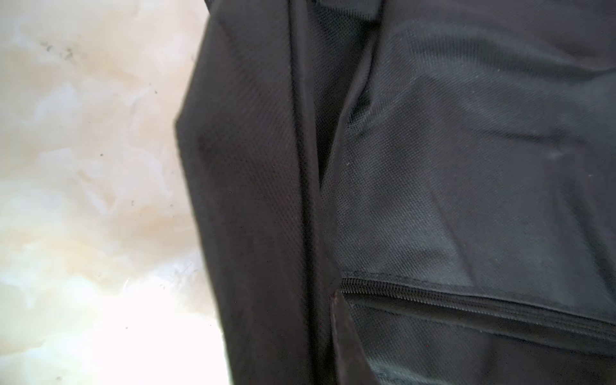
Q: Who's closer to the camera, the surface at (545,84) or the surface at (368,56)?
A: The surface at (368,56).
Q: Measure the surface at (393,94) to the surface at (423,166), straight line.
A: 0.037 metres.
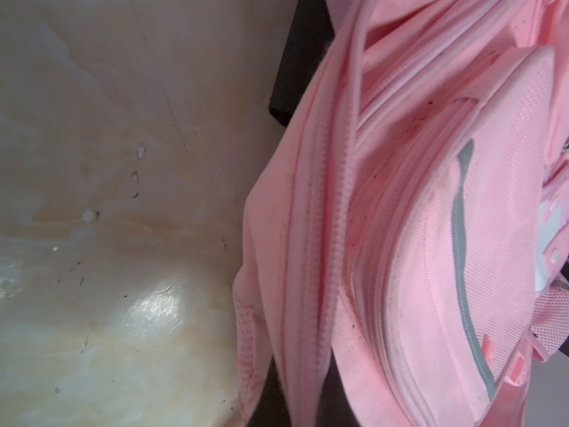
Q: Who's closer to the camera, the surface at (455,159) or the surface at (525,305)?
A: The surface at (455,159).
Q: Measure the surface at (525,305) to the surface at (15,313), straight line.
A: 0.274 metres.
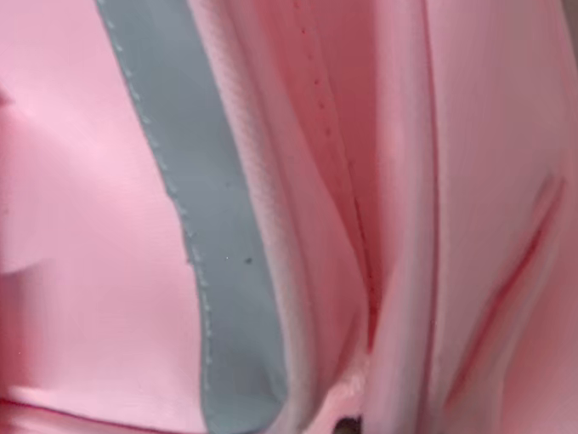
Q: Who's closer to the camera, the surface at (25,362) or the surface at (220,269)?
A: The surface at (220,269).
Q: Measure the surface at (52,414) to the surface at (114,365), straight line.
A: 0.029 metres.
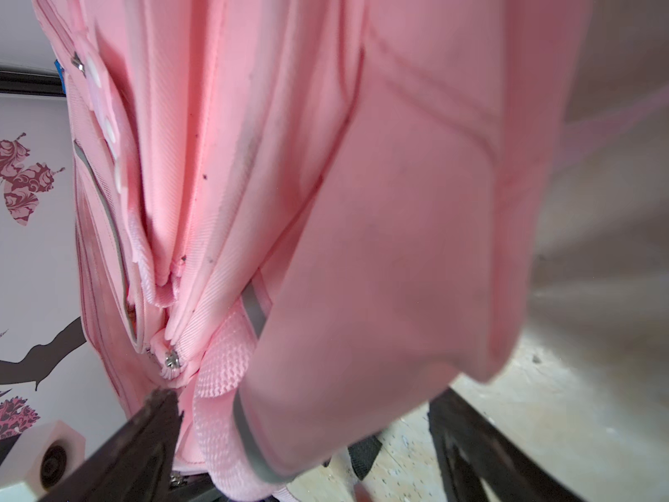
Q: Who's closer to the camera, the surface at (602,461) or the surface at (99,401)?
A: The surface at (602,461).
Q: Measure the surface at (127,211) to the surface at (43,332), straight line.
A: 0.673 metres.
